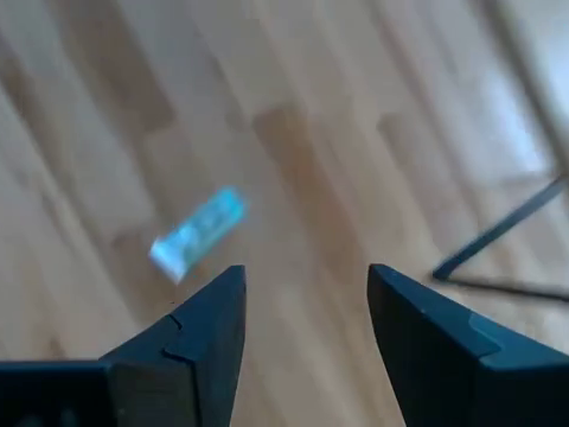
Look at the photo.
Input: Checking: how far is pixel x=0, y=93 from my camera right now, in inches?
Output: approx. 9.0 in
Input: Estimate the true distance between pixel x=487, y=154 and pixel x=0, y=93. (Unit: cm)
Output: approx. 37.1 cm
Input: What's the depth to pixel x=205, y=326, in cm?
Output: approx. 6.9 cm
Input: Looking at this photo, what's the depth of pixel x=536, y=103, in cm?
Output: approx. 36.4 cm
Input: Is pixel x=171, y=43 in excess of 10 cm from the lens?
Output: yes
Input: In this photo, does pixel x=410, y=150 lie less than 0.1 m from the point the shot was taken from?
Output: no
